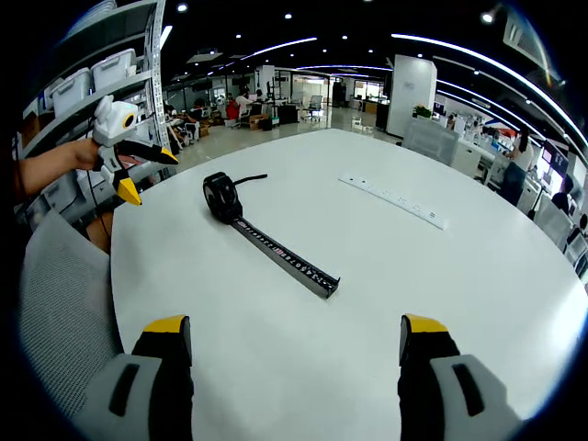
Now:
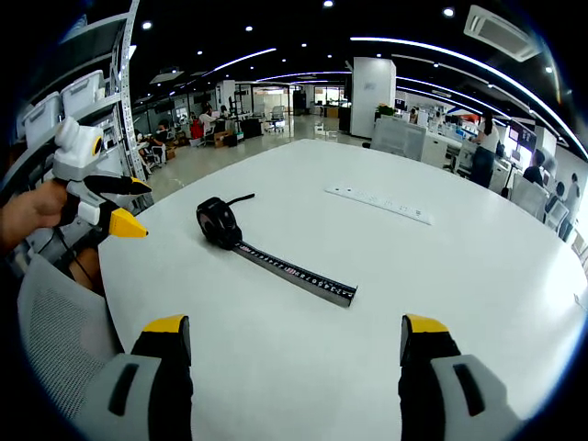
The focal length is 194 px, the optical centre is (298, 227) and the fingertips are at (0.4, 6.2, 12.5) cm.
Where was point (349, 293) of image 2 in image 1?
[330, 284]
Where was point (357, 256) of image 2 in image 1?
[353, 248]
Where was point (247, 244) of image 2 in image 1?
[245, 220]
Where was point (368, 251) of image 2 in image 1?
[367, 245]
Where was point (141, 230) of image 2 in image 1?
[135, 199]
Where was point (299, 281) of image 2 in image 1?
[283, 263]
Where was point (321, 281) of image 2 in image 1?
[304, 266]
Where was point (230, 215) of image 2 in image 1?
[231, 189]
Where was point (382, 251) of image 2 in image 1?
[382, 247]
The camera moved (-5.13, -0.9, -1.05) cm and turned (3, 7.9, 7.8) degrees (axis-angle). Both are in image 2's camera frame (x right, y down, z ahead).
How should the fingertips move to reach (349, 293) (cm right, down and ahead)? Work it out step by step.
Match in image 1: (330, 284)
Lens distortion: small
Corrected for the turn = (330, 284) rotated by (-3, -7.9, -7.8) degrees = (311, 291)
Disparity in x = 311 - 349 = -38 px
Pixels from centre = 311 - 298 = 13 px
Depth = (focal length * move right - pixels from centre * move ahead) / disparity = (194 * (-5.13) - 13 * (-1.05)) / (-38) = (-995.22 - (-13.65)) / (-38) = -981.57 / (-38) = 25.8 cm
Right of the camera ~ 7.3 cm
Down from the camera ~ 9.3 cm
Offset = (right, down, depth) - fingertips = (7.3, 9.3, 25.8) - (0.4, 6.2, 12.5) = (6.9, 3.1, 13.3) cm
Between the fingers? no
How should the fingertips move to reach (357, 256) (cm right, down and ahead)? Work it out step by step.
Match in image 1: (353, 248)
Lens distortion: small
Corrected for the turn = (353, 248) rotated by (-3, -7.9, -7.8) degrees = (328, 252)
Disparity in x = 328 - 357 = -29 px
Pixels from centre = 328 - 298 = 30 px
Depth = (focal length * move right - pixels from centre * move ahead) / disparity = (194 * (-5.13) - 30 * (-1.05)) / (-29) = (-995.22 - (-31.5)) / (-29) = -963.72 / (-29) = 33.2 cm
Right of the camera ~ 10.6 cm
Down from the camera ~ 5.2 cm
Offset = (right, down, depth) - fingertips = (10.6, 5.2, 33.2) - (0.4, 6.2, 12.5) = (10.2, -1.0, 20.7) cm
Between the fingers? no
